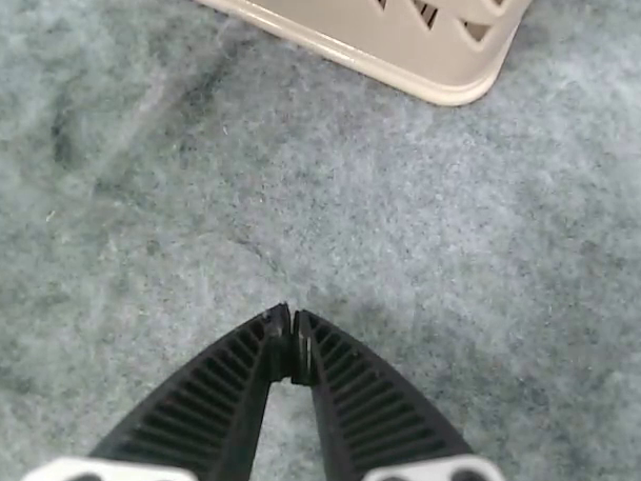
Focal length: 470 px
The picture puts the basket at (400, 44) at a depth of 0.157 m.
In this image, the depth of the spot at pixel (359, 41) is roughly 0.164 m.
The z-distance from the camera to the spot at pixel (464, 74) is 0.160 m.
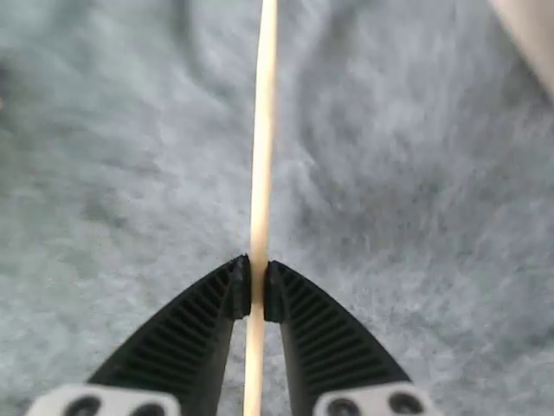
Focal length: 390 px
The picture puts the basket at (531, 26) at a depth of 0.118 m.
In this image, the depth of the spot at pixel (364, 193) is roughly 0.145 m.
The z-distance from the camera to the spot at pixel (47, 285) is 0.157 m.
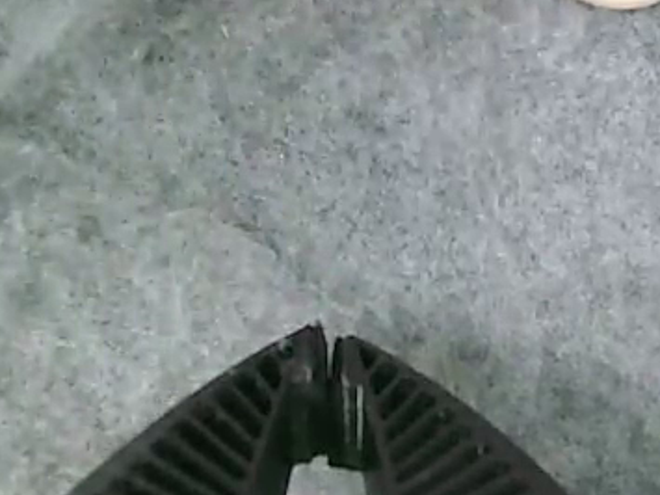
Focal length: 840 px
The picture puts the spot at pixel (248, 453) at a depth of 0.106 m.
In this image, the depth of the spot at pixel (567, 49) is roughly 0.167 m.
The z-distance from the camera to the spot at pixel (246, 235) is 0.156 m.
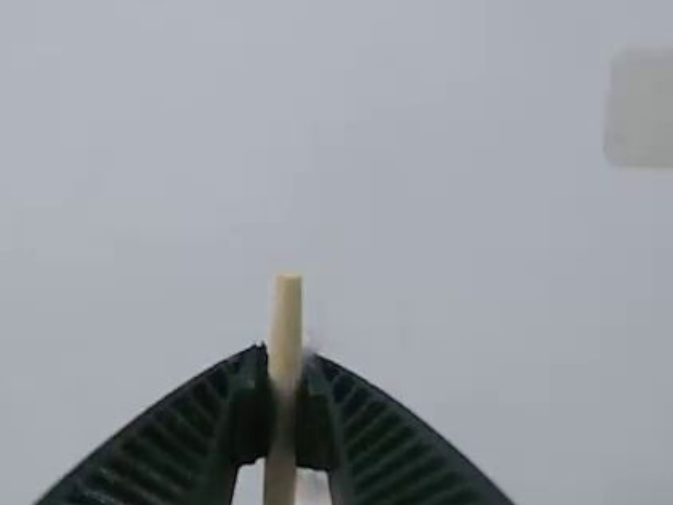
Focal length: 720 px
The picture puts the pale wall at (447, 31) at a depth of 0.362 m.
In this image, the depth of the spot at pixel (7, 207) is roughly 0.515 m.
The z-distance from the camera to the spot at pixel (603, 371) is 0.371 m.
